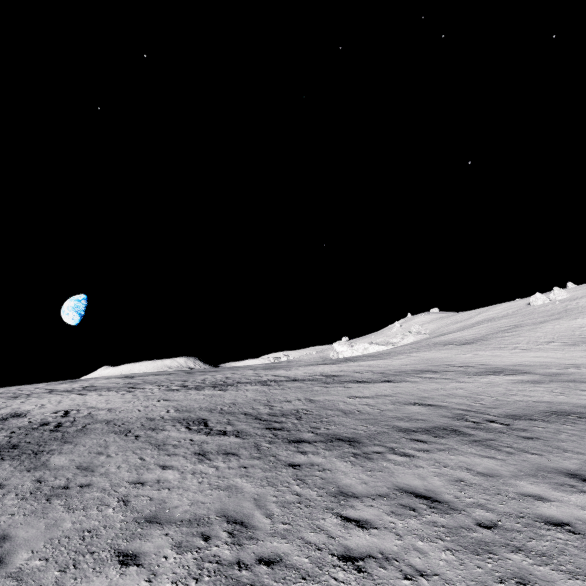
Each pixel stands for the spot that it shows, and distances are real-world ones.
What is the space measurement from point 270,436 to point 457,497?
668cm

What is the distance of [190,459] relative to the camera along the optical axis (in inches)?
393

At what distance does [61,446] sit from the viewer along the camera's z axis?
11.9 metres

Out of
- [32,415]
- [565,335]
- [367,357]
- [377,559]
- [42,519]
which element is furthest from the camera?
[367,357]

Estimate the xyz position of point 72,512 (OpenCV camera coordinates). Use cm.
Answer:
(-475, 473, 696)

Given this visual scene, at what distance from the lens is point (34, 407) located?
22.9 metres

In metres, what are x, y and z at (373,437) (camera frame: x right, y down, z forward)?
(2.88, 5.19, 11.69)

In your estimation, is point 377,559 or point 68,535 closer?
point 377,559

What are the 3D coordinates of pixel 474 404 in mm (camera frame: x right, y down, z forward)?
(9068, 5595, 16342)

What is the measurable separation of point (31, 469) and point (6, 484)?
1.09 metres

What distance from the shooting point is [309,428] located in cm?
1311

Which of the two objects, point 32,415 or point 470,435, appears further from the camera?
point 32,415

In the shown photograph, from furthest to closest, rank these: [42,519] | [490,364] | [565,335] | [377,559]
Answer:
[565,335] → [490,364] → [42,519] → [377,559]

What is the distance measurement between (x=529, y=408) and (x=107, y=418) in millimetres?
20692

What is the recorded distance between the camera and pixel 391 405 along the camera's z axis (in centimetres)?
1675

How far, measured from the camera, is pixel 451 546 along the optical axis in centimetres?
562

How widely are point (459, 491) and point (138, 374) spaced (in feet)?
210

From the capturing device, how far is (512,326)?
52.1m

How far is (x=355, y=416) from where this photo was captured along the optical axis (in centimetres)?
1481

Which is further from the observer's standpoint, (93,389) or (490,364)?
(93,389)

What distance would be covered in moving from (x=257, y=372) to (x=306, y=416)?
27.0 m

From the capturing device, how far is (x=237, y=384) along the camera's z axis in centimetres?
2855

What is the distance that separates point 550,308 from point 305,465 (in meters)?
71.3
